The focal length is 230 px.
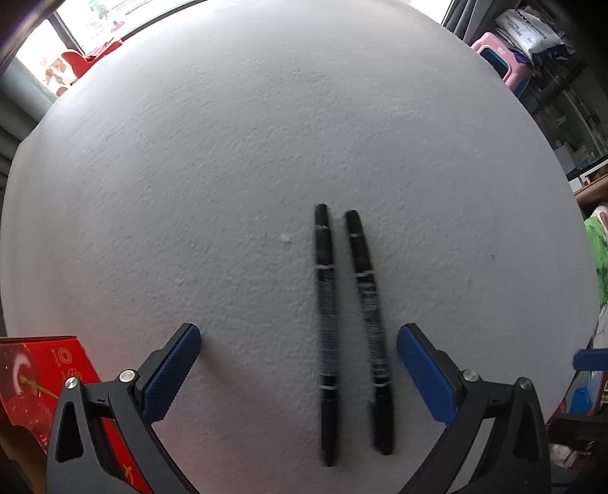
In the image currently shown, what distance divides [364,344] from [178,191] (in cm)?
12.3

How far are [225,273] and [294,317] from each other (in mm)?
37

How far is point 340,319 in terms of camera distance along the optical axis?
100mm

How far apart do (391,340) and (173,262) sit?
0.11 meters

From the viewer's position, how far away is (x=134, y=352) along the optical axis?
0.324 ft

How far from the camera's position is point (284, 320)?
101mm

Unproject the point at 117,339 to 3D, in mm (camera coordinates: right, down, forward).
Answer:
(-107, 48, 100)

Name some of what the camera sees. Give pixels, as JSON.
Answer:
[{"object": "red box", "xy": [41, 372]}]

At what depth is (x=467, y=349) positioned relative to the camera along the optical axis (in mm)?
95

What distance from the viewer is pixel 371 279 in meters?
0.10

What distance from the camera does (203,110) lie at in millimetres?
120

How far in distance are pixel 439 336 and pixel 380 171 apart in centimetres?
9.0

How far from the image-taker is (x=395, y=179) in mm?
110

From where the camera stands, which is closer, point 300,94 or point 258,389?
point 258,389

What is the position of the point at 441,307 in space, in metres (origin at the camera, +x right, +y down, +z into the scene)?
(0.071, 0.025, 0.099)

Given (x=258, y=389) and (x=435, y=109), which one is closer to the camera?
(x=258, y=389)

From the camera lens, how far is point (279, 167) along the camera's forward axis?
11.2 cm
